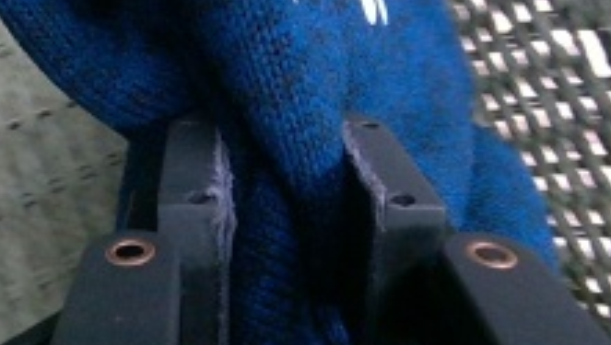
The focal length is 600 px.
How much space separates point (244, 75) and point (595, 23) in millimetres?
168

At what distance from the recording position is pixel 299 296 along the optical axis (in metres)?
0.09

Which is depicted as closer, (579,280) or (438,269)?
(438,269)

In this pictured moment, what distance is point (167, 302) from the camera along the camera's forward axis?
62mm

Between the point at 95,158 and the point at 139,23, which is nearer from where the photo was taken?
the point at 139,23

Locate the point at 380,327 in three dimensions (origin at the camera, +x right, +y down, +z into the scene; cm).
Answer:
(1.0, 2.0, 8.4)

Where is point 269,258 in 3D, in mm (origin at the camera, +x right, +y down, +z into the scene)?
(-6, 13, 93)

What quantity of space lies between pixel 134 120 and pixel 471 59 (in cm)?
19.1

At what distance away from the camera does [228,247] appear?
87mm

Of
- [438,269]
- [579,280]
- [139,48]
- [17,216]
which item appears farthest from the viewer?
[579,280]

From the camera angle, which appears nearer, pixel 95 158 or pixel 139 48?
pixel 139 48

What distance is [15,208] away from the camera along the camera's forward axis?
0.628 ft

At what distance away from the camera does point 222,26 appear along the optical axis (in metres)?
0.09

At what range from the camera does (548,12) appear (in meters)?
0.23

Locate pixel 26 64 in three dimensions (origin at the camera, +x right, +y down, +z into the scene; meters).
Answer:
(-0.098, -0.038, 0.197)

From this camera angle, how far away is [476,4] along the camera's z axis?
24.7cm

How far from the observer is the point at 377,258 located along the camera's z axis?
7.9 centimetres

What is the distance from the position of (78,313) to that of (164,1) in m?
0.06

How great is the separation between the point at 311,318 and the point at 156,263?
0.03 meters

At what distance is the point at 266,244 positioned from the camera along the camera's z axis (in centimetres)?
9.3

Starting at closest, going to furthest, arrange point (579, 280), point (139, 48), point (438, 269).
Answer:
point (438, 269)
point (139, 48)
point (579, 280)

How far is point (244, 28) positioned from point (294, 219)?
30 millimetres

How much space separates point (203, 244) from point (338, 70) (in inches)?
1.64
